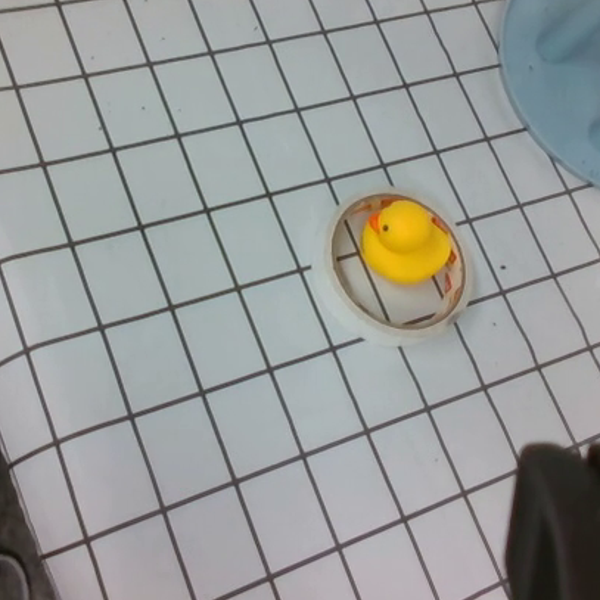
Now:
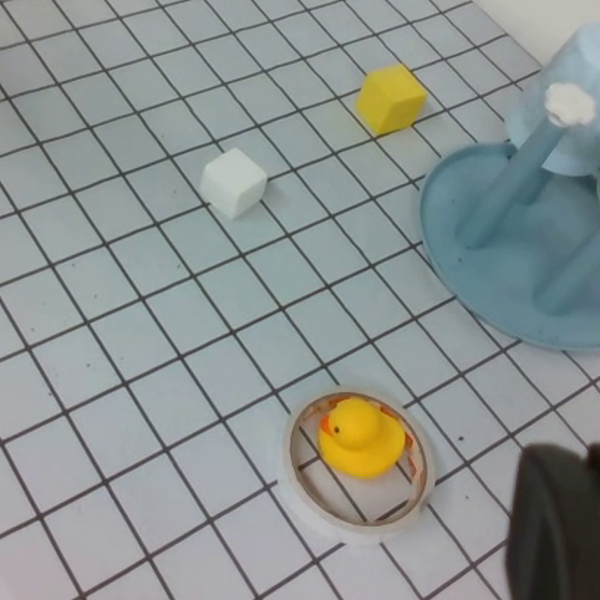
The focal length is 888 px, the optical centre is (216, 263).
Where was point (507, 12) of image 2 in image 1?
out of view
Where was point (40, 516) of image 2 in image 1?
[71, 244]
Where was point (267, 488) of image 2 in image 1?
[300, 271]
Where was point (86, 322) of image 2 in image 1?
[149, 63]
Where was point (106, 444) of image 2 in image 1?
[148, 191]
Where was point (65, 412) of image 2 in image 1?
[112, 149]
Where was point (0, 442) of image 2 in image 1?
[42, 164]
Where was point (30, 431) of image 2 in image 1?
[74, 159]
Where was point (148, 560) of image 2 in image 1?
[170, 310]
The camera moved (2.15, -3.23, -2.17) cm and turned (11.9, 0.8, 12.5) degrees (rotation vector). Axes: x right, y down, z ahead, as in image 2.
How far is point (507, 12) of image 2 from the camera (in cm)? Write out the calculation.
In image 1: out of view, so can't triangulate
Depth ~ 80.6 cm
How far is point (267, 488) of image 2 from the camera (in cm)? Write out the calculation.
In image 1: (300, 271)
Lens distortion: small
With the camera's turn undone = (300, 271) rotated by (-11.9, -0.8, -12.5) degrees = (309, 439)
Shift in y = 439 - 488 = -49 px
Pixels from centre = 439 - 263 = 176 px
Depth = (focal length * move down - pixels from centre * move ahead) / shift = (888 * (-3.23) - 176 * (-2.17)) / (-49) = (-2868.24 - (-381.92)) / (-49) = -2486.32 / (-49) = 50.7 cm
